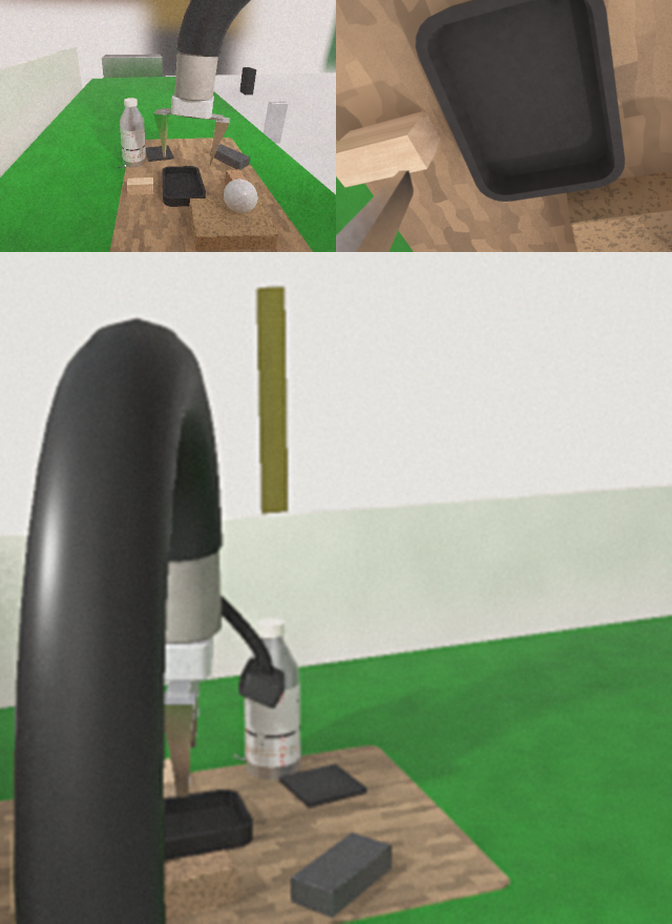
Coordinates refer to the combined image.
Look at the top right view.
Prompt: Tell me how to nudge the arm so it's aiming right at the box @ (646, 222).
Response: 6.2 cm right / 6.6 cm down.

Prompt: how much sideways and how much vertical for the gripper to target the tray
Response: 0.6 cm left / 0.5 cm up.

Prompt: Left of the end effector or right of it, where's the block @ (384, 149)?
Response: Left.

